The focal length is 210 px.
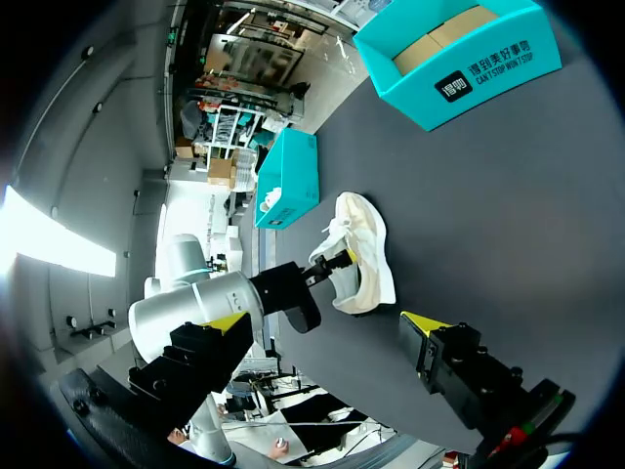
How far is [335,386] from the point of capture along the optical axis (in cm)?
54.3

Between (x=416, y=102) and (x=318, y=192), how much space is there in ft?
1.552

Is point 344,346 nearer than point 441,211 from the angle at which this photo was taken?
No

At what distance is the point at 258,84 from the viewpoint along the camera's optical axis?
272.6 centimetres

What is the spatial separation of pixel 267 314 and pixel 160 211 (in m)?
5.291

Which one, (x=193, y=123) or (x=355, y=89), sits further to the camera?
(x=193, y=123)

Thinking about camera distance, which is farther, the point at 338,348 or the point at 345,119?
the point at 345,119

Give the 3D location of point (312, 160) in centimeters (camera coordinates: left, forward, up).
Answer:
(4.8, 71.1, 29.2)

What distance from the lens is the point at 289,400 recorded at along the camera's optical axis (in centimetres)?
282.8

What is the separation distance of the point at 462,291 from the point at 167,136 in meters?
5.482

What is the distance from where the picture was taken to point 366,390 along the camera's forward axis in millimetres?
426

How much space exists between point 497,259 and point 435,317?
151mm

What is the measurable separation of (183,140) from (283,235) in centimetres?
459.2

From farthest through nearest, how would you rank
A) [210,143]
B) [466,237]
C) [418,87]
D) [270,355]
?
[210,143]
[270,355]
[466,237]
[418,87]

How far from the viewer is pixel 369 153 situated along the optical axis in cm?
48.6

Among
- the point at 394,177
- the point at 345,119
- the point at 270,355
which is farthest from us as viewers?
the point at 270,355

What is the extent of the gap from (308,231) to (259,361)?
1978 millimetres

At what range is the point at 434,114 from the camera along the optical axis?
0.922 ft

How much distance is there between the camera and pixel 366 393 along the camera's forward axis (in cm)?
42.3

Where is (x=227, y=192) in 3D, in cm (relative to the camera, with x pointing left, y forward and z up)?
(248.1, 461.9, 119.0)

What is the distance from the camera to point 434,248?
0.330 m

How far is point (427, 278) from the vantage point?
13.23 inches

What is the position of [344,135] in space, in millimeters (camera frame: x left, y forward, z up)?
(-57, 586, 332)
